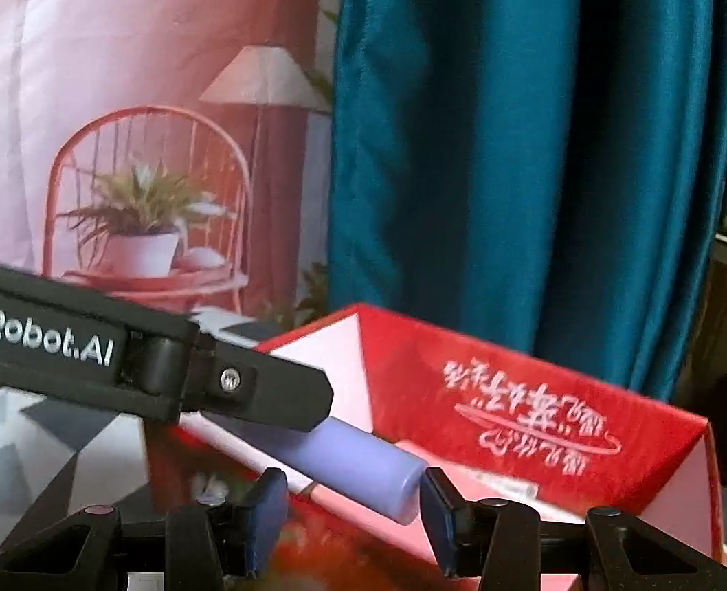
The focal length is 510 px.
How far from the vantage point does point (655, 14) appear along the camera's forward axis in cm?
37.0

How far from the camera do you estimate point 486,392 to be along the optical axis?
0.383 m

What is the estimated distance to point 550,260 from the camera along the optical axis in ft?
1.619

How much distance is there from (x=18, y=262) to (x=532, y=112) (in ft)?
2.981

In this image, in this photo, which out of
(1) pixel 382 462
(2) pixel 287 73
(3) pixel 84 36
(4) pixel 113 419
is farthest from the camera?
(2) pixel 287 73

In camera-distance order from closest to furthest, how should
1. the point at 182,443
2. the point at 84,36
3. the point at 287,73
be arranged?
the point at 182,443, the point at 84,36, the point at 287,73

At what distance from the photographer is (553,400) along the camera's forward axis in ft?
1.166

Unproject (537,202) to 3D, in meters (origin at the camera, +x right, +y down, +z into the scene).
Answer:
(0.163, -0.090, 0.461)

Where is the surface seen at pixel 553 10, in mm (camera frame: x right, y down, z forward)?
(166, -257, 383)

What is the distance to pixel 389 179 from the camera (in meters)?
0.538

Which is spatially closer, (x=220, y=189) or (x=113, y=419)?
(x=113, y=419)

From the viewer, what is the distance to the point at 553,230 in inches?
18.80

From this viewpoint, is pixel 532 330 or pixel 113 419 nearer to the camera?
pixel 113 419

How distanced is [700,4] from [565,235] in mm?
294

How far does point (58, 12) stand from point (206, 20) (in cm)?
28.9

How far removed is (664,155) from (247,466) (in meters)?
0.444

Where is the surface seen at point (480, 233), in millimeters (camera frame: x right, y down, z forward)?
(113, -61, 489)

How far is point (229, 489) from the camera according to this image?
0.223 metres

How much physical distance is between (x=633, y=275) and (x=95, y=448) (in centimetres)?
53.3

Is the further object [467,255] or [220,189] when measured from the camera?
[220,189]

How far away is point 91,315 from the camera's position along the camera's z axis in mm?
74

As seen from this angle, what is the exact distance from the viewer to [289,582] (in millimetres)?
214

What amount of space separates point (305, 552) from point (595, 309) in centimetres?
40.0
